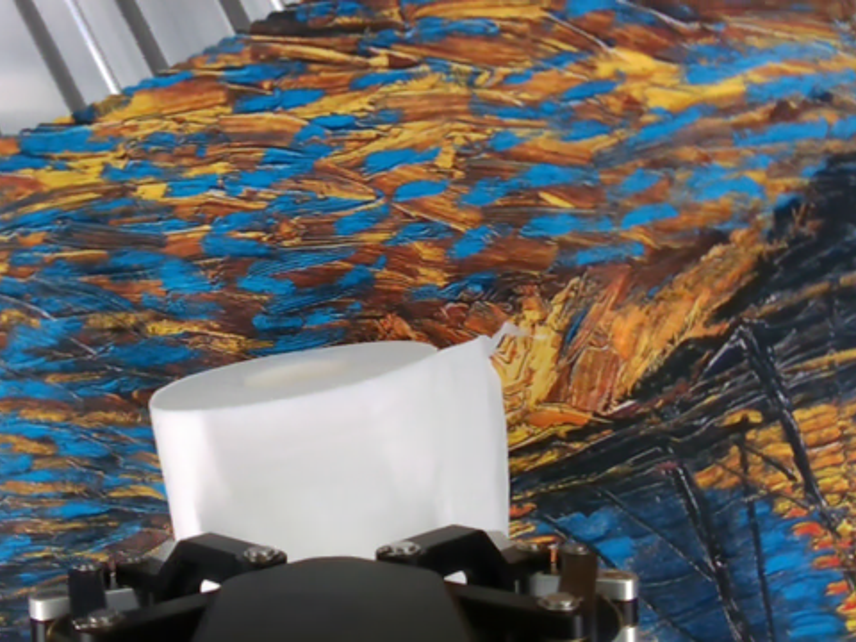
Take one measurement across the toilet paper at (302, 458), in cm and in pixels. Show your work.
Real span ≈ 12.5 cm
Edge pixels: (164, 479), (503, 430)
Span in pixels = √((503 − 164)² + (479 − 430)²) = 343 px
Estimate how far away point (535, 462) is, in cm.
35.8
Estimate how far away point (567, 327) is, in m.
0.35
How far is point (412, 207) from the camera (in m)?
0.34
